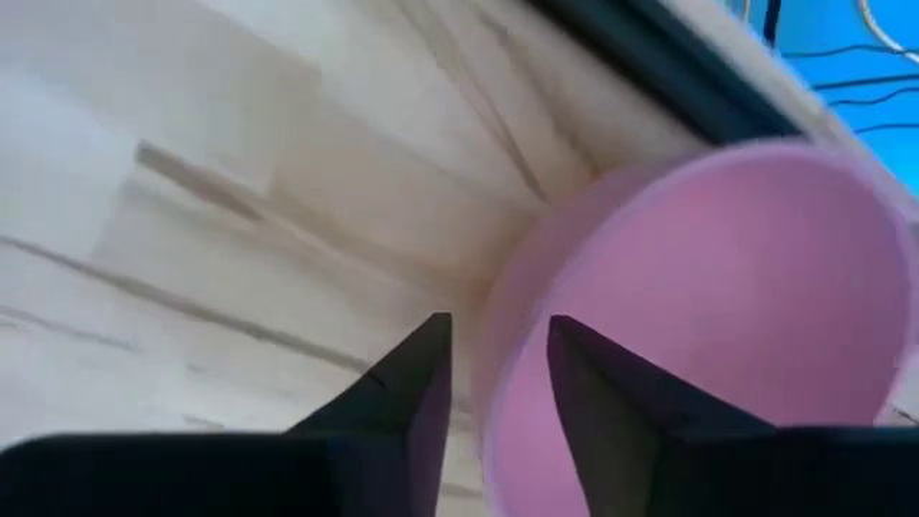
(1) Quick one: is the innermost bowl near <738, 275> leftward of the tool tip?
Solution: Nope
(2) How far away does the innermost bowl near <738, 275> sit from the point where this was shot?
Solution: 6.8 inches
